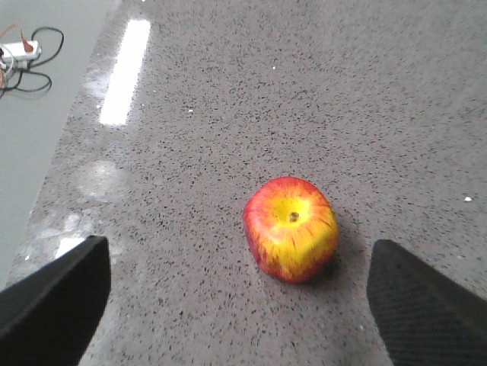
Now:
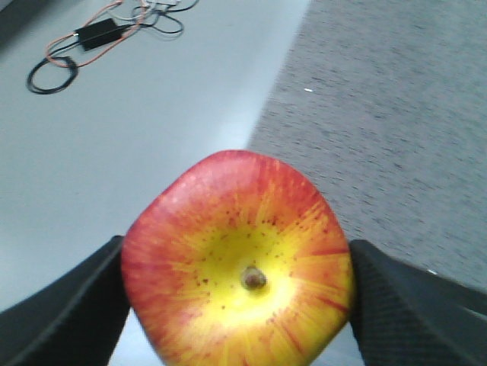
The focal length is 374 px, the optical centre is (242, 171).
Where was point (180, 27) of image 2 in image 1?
[48, 80]
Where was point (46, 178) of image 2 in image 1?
out of view
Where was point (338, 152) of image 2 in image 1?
hidden
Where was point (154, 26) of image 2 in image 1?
[18, 87]
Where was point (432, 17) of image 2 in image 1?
[207, 88]
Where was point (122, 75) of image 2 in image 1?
out of view
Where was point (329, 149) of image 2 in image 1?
hidden
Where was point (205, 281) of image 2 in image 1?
moved
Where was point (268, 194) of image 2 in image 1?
moved
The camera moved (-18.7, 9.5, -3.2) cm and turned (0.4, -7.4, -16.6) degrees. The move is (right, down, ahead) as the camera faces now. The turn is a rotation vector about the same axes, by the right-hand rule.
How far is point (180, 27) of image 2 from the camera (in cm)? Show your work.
Same point in image 1: (48, 80)
Lens distortion: small
With the camera's turn undone = (48, 80) rotated by (-0.4, 7.4, 16.6) degrees = (137, 45)
Shift in x = 137 - 180 = -43 px
Pixels from centre = 137 - 242 = -105 px
Depth = (focal length * move right - pixels from centre * move ahead) / shift = (374 * (-18.7) - (-105) * (-3.2)) / (-43) = (-6993.8 - 336) / (-43) = -7329.8 / (-43) = 170.5 cm
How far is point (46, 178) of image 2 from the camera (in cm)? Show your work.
Same point in image 1: out of view, so can't triangulate
Depth by eye ~ 128.4 cm
